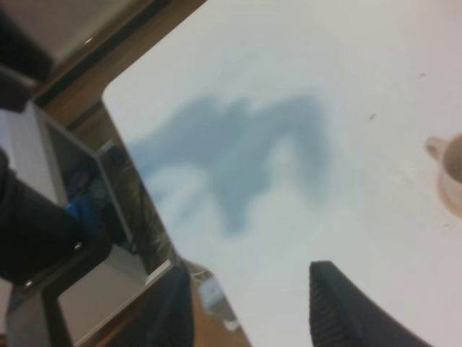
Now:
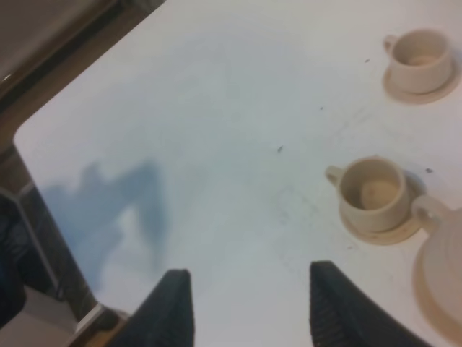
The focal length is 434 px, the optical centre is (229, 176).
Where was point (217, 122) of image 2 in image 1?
[304, 86]
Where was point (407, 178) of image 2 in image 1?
out of view
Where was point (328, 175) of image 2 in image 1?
[428, 146]
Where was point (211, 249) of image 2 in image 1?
[292, 215]
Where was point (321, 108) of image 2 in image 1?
[422, 74]
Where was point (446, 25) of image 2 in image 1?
out of view
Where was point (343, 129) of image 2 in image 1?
[446, 97]
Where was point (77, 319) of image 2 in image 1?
[147, 273]
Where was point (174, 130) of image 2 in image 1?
[258, 92]
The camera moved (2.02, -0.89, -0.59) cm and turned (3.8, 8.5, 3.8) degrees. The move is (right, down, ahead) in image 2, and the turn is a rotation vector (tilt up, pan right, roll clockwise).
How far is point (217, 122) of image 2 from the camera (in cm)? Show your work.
In image 1: (304, 86)
Lens distortion: small
Without the rotation = (304, 86) rotated by (-3.8, -8.5, -3.8) degrees = (233, 114)
Disparity in x = 233 − 217 = 16 px
Pixels from centre = 233 − 229 = 4 px
Depth = (focal length × move right − pixels from centre × move ahead) / disparity = (434 × 2.02 − 4 × (-0.59)) / 16 = (876.68 − (-2.36)) / 16 = 879.04 / 16 = 54.9 cm
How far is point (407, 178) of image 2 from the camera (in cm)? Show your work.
In image 1: out of view, so can't triangulate
Estimated depth ≈ 40.7 cm
